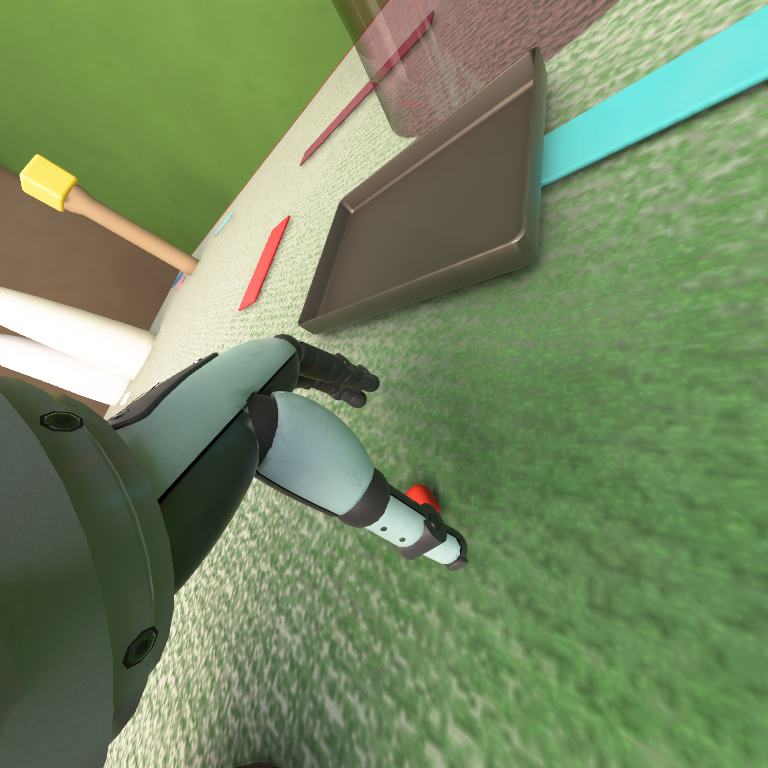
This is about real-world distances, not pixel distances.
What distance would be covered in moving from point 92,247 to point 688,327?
380.2 cm

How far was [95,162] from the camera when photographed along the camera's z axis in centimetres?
204.9

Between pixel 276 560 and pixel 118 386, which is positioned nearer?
pixel 276 560

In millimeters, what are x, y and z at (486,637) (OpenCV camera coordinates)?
(46, 113, 134)

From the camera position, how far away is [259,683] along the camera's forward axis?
213mm

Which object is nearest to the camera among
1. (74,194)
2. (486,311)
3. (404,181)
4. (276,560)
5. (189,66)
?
(486,311)

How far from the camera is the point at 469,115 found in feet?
0.899

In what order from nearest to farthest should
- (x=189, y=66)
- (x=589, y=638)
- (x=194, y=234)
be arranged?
(x=589, y=638), (x=189, y=66), (x=194, y=234)

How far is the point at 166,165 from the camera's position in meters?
1.952

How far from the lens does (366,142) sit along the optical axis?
19.73 inches

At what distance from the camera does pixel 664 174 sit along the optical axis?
15.8cm

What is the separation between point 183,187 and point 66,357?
136.6cm

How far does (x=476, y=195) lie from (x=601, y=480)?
0.222 metres

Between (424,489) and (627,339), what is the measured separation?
125 mm

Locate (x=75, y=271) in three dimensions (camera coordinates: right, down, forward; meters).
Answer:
(-2.576, -0.940, 2.514)

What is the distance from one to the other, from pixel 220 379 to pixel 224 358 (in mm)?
13

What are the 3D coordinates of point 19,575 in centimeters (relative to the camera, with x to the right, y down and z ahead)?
(-3.3, 1.7, 2.7)

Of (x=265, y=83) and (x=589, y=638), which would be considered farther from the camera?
(x=265, y=83)

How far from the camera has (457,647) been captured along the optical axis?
0.460ft

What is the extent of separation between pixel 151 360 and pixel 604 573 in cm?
171.0

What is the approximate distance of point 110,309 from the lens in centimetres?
265.6

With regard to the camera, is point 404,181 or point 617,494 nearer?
point 617,494

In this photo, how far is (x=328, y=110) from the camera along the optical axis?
814mm
